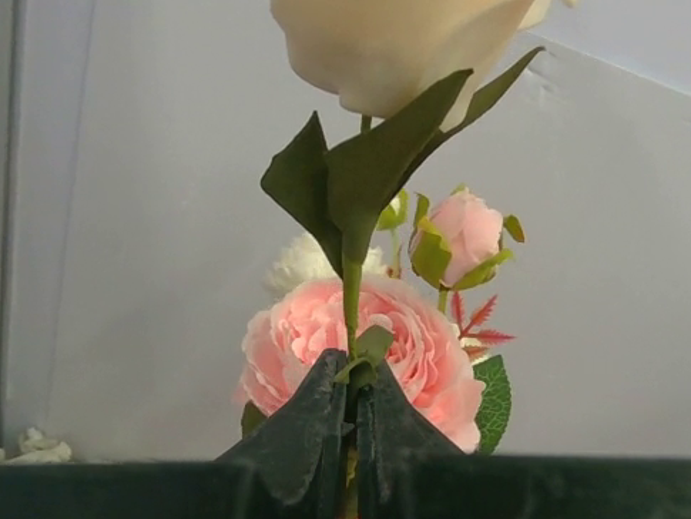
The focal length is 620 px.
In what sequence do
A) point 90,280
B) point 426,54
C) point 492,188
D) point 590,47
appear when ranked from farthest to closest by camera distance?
point 90,280, point 492,188, point 590,47, point 426,54

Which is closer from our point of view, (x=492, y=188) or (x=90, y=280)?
(x=492, y=188)

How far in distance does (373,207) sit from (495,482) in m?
0.08

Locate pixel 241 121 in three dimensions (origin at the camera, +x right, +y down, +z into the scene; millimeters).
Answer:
(-76, -100, 460)

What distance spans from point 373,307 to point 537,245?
34.8 centimetres

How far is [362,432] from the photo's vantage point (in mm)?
95

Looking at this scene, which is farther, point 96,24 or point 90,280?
point 90,280

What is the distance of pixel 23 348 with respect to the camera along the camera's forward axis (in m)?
0.56

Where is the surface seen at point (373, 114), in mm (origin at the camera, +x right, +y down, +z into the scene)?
(5, -24, 103)

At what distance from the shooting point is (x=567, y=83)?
43.9cm

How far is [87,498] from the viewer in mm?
33

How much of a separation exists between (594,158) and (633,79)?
0.196 ft

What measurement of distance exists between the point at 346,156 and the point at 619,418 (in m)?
0.53

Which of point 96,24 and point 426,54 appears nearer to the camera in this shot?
point 426,54

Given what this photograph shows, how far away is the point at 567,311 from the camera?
0.51 metres

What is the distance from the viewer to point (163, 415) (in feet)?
1.90

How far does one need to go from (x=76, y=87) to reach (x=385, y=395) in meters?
0.43

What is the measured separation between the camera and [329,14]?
9.1 centimetres

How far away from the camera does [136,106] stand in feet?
1.51

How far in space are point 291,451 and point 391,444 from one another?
0.01 metres

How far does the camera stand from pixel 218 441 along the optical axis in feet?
1.92

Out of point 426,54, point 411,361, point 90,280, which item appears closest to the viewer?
point 426,54

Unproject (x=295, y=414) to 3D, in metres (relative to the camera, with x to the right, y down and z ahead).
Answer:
(-0.008, 0.026, 0.103)
